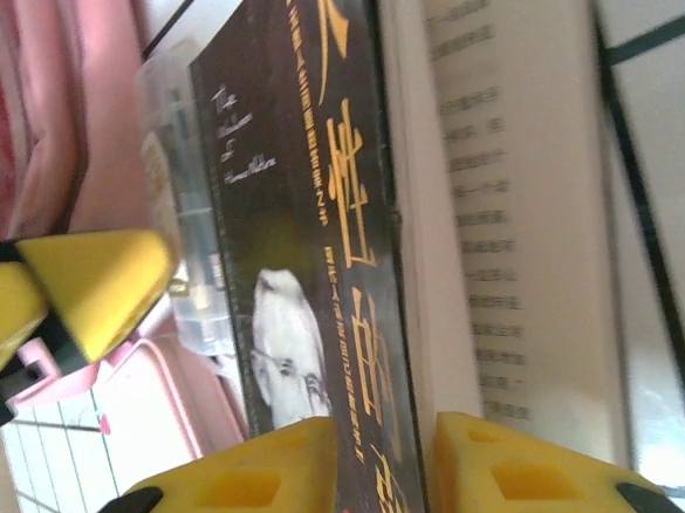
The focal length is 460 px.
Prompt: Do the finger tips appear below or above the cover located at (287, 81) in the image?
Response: In the image, the finger tips are below the cover located at (287, 81).

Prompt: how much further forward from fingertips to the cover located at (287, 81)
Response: Something like 5.6 centimetres.

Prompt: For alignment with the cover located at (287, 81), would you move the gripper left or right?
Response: That's left.

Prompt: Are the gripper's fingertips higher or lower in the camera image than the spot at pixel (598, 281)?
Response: The gripper's fingertips are lower in the camera image.

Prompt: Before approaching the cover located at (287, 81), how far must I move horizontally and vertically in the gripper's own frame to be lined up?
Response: The gripper should go 2.4 centimetres left and 6.3 centimetres up.

